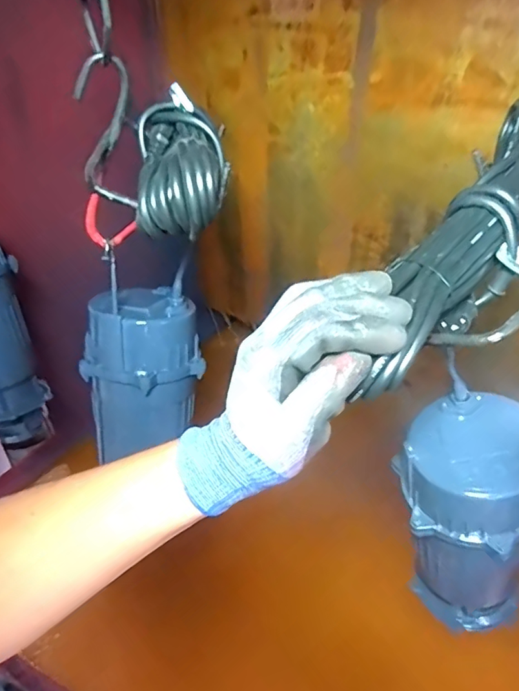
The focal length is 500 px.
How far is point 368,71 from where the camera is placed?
42.35 inches

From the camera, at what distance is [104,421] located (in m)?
0.655

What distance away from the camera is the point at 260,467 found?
0.310 metres

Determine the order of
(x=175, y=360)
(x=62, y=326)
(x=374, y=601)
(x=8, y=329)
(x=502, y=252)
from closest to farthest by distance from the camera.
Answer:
(x=502, y=252), (x=175, y=360), (x=8, y=329), (x=374, y=601), (x=62, y=326)

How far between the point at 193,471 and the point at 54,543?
9.8cm

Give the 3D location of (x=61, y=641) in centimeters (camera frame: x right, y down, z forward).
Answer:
(-44.4, 66.4, 109.6)

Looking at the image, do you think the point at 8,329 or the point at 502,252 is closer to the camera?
the point at 502,252

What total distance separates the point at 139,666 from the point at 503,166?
4.047 ft

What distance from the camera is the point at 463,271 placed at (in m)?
0.354

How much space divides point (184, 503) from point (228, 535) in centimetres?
98.7

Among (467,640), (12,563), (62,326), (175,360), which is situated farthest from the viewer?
(62,326)

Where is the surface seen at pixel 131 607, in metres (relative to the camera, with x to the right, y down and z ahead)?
(-0.304, 0.623, 1.161)

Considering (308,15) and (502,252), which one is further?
(308,15)

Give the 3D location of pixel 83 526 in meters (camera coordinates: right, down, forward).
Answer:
(-0.114, 0.118, 0.323)

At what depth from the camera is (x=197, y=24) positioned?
4.363ft

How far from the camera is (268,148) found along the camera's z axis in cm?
126.3

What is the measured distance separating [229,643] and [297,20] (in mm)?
1398

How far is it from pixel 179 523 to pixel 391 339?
18.4cm

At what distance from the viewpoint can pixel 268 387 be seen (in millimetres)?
298

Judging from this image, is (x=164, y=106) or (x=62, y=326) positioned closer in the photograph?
(x=164, y=106)

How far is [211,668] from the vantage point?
1.141 meters

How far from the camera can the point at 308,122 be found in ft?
3.904

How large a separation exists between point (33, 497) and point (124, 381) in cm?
30.3
